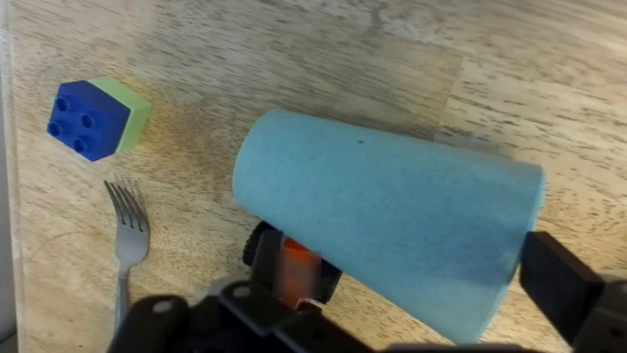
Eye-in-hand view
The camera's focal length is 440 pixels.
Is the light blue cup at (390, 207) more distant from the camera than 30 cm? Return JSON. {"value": false}
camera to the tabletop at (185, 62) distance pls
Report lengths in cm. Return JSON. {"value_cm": 25.4}
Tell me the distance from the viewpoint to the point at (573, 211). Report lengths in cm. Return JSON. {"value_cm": 22.6}
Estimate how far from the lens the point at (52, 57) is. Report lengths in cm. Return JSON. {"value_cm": 27.7}
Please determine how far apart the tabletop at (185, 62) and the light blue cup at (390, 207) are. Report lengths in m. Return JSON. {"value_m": 0.152}
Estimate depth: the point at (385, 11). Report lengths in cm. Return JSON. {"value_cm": 21.8}
